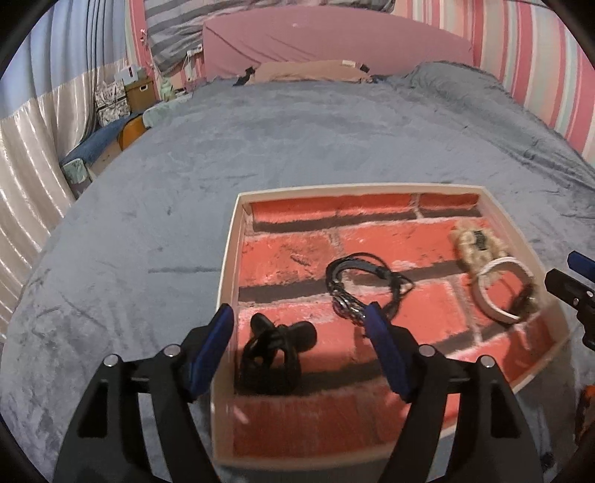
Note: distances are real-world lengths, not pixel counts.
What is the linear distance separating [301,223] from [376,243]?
8.3 cm

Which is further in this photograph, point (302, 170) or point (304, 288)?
point (302, 170)

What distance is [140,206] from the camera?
0.944ft

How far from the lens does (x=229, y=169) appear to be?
0.34 meters

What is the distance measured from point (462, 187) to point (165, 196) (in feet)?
1.40

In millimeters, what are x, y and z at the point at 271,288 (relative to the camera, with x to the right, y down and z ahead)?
(-24, 39, 196)

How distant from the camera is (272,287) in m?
0.20

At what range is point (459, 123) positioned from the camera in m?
0.57

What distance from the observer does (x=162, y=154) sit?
0.41 m

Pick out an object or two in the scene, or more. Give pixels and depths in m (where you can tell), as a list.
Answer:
- white-strapped watch [501,293]
- black cord bracelet [362,286]
- pink headboard [334,40]
- shallow white-rimmed tray [228,268]: 0.178 m
- cream scrunchie [475,243]: 0.191 m
- grey plush bedspread [260,141]: 0.408 m

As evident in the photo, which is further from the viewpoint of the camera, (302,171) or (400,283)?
(302,171)

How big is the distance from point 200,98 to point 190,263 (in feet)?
3.13

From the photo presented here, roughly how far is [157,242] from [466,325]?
0.34 metres

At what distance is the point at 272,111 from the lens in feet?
1.80

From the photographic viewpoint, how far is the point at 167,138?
48.1 cm

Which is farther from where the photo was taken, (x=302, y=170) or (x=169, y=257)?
(x=302, y=170)

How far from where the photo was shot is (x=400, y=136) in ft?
1.39

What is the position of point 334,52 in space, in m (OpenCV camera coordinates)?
(0.233, -1.242, 1.094)
